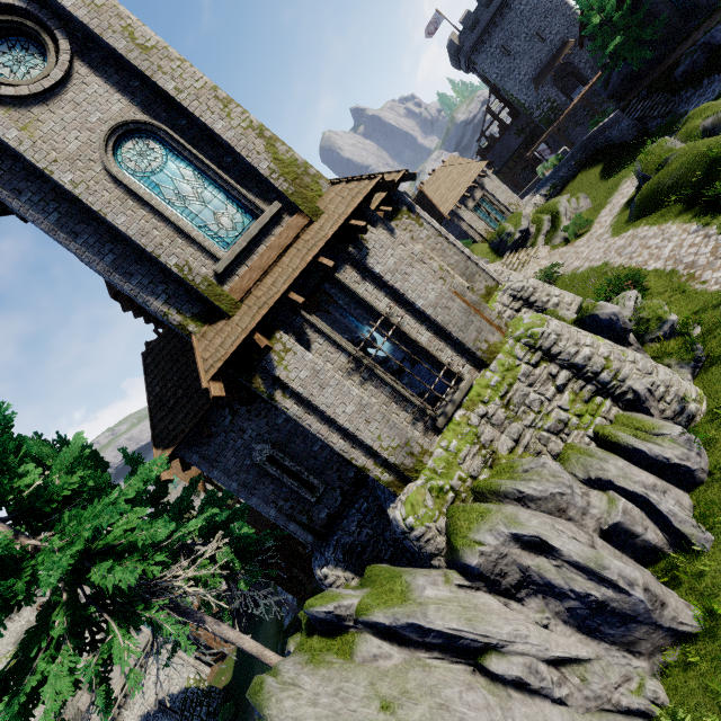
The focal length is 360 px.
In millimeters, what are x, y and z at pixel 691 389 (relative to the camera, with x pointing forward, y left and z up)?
(9812, -9000, -782)

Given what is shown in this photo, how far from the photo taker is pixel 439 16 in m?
46.5

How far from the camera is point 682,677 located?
6.89 metres

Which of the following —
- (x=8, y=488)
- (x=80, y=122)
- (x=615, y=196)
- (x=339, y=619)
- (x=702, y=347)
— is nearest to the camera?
(x=8, y=488)

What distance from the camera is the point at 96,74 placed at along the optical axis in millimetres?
8992

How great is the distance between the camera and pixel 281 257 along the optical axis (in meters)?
9.50

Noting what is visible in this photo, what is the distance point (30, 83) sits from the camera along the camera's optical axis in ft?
28.5

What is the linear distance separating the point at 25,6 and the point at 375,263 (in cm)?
1040

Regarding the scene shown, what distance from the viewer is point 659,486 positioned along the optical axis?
850 centimetres

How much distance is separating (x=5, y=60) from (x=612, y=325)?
17.3 meters

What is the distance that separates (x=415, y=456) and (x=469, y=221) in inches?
1081

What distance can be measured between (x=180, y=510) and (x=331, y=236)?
1001cm

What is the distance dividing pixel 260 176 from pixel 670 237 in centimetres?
1637

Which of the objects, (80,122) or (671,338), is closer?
(80,122)

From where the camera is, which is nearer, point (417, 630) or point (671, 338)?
point (417, 630)

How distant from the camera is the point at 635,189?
67.8ft

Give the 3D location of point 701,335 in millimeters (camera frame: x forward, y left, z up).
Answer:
(11297, -10679, 794)

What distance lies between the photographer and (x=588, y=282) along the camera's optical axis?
17.6 m

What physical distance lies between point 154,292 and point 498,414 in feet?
31.0

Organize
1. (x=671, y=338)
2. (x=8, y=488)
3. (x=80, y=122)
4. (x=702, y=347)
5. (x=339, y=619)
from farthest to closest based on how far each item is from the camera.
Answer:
(x=671, y=338) → (x=702, y=347) → (x=80, y=122) → (x=339, y=619) → (x=8, y=488)

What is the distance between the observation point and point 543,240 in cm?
2586

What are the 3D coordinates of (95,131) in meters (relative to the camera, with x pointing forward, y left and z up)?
(8.85, 6.51, 5.63)
